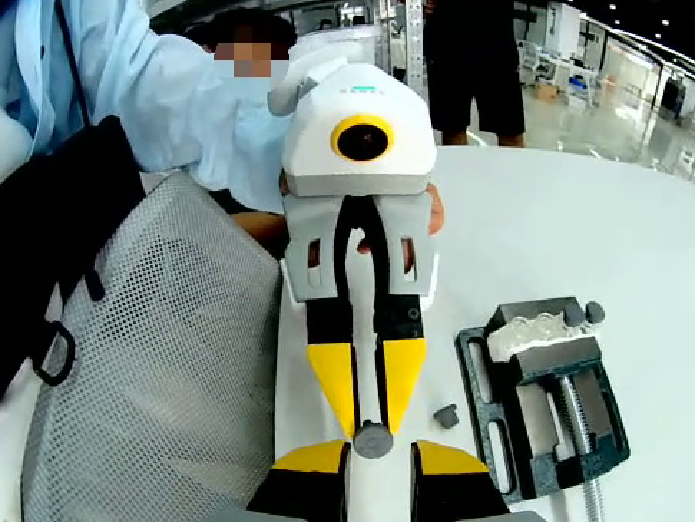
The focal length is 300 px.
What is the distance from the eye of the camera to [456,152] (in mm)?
487

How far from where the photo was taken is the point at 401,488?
0.535 feet

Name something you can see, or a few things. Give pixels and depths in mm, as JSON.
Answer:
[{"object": "grey rubber stopper", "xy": [373, 438], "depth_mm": 119}]

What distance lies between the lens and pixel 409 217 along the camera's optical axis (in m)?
0.16

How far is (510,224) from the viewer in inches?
13.36

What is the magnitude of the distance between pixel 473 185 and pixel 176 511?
0.51 metres

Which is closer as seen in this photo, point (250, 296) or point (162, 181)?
point (162, 181)

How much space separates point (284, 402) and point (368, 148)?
0.20m

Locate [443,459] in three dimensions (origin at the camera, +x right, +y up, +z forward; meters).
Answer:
(0.030, -0.064, 0.079)

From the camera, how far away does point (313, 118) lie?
0.379ft

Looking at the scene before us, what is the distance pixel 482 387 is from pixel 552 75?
4701mm

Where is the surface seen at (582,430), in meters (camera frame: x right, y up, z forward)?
(0.156, -0.112, 0.133)

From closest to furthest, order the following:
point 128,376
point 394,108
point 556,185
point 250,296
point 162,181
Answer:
point 394,108 < point 128,376 < point 162,181 < point 250,296 < point 556,185

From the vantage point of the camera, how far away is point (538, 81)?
3074 mm

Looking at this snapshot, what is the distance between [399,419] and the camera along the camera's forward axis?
0.13 m

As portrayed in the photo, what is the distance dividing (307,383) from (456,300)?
0.510 feet

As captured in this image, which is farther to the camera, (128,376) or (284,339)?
(284,339)

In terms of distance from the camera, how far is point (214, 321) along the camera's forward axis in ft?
0.81
